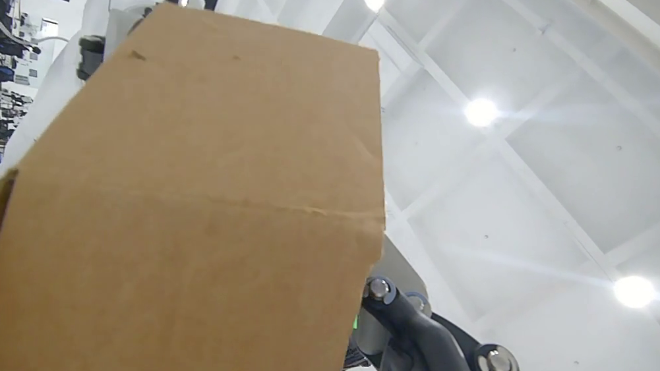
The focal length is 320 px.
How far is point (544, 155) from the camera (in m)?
4.312
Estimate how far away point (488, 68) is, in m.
4.787
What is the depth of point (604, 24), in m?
3.775
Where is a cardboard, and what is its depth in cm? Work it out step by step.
Location: (192, 230)
Opposite edges: (17, 173), (381, 250)
Size in the image = √((381 - 17)² + (250 - 173)²) = 372 px
True size ≈ 7.8 cm
Depth = focal length · true size / size in the image = 320 · 7.8 / 372 = 6.7 cm
